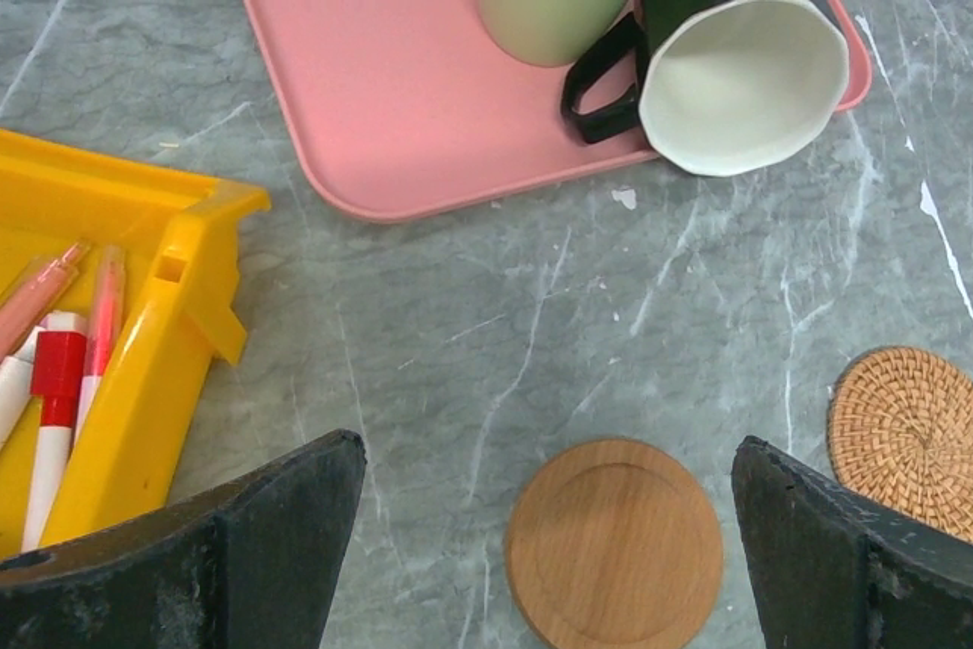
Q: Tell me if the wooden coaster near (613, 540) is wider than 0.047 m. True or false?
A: true
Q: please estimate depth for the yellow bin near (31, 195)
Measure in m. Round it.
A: 0.23 m
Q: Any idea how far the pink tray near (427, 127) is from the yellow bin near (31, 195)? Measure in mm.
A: 151 mm
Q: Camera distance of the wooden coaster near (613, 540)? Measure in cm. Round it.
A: 26 cm
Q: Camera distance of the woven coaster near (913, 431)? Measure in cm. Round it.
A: 31 cm
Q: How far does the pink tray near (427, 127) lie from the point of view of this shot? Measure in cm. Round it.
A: 30 cm
